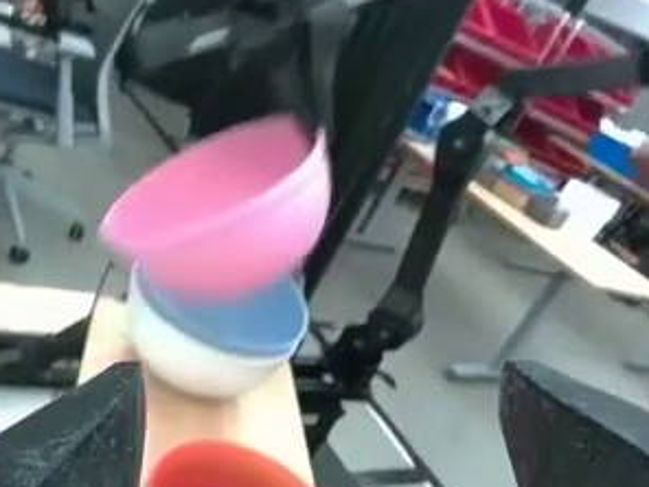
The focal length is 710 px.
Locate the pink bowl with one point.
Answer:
[222,209]

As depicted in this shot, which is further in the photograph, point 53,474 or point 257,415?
point 257,415

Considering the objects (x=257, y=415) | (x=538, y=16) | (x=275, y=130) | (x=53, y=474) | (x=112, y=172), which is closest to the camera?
(x=53, y=474)

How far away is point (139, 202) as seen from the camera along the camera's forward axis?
19.79 inches

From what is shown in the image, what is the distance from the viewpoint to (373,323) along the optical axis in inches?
37.21

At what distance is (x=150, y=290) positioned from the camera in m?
0.518

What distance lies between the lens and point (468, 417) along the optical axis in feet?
10.612

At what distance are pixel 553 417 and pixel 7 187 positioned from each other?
3.067m

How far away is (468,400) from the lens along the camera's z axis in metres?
3.393

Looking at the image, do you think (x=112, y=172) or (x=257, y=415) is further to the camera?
(x=112, y=172)

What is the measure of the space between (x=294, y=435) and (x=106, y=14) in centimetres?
241.7

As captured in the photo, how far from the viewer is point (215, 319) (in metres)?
0.544

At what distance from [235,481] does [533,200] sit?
11.541ft

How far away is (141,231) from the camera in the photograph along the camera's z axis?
0.477 m

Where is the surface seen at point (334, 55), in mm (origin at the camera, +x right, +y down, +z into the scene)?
(5, -118, 454)

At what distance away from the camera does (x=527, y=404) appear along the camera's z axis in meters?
0.100

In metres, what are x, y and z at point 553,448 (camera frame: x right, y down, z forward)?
(0.029, 0.026, 0.092)

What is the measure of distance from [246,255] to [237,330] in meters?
0.136
